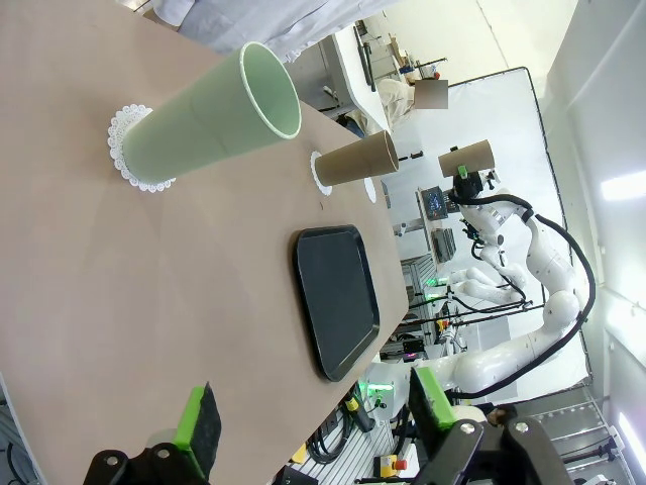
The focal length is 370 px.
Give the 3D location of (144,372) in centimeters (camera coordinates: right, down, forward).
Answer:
(-15.1, 10.9, 28.5)

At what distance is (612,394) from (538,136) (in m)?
2.978

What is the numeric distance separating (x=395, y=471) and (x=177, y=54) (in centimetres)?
124.4

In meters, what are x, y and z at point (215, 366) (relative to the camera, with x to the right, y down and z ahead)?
(-0.109, 0.126, 0.368)

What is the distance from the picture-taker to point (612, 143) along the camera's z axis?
2.571 m

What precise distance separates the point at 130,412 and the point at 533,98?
4.175 metres

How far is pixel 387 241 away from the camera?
1158mm

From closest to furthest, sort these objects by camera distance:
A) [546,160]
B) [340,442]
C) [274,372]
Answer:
1. [274,372]
2. [340,442]
3. [546,160]

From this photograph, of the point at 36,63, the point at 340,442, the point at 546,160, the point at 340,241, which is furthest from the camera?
the point at 546,160

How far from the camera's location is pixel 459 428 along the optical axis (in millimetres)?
98

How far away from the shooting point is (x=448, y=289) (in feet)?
8.465

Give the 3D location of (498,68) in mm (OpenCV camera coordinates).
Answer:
(2294, -2284, 3867)

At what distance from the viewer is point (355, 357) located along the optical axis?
2.299 ft

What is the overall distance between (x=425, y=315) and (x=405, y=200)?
1460mm

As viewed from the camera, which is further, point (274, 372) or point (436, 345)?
point (436, 345)

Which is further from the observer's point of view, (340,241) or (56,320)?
(340,241)

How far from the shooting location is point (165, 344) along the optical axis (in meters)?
0.314

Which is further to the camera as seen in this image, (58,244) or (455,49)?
(455,49)

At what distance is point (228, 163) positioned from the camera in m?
0.464

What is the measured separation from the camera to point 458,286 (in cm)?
250.3

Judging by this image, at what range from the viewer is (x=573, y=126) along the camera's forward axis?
10.851 ft

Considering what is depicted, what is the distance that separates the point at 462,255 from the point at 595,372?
2385 mm

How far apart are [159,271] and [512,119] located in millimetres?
3884
